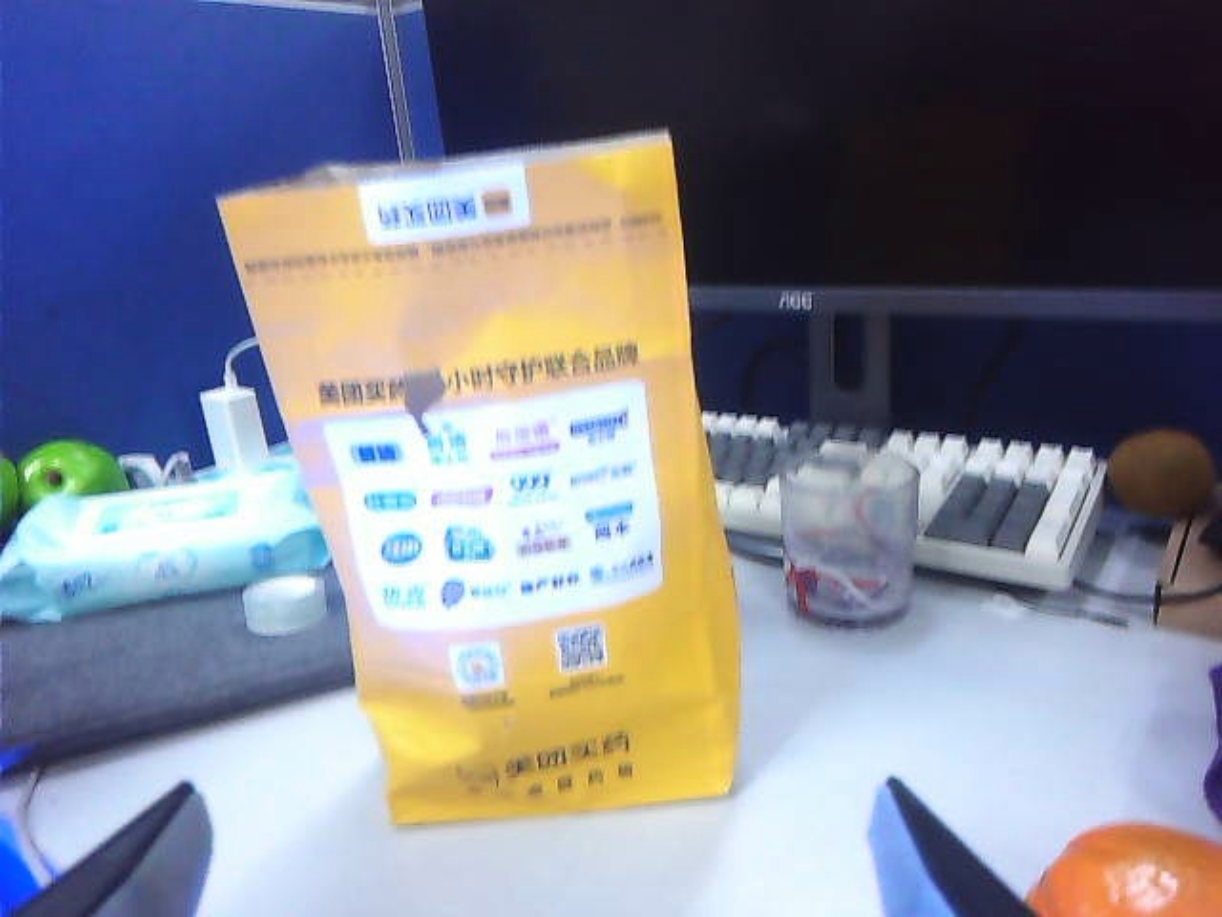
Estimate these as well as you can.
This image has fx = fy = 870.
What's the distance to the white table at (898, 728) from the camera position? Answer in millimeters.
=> 423 millimeters.
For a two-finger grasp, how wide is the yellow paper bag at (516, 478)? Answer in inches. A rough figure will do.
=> 6 inches.
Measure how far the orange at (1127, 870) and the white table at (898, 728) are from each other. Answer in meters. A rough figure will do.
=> 0.18 meters.
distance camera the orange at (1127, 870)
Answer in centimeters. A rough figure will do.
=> 24 centimeters.
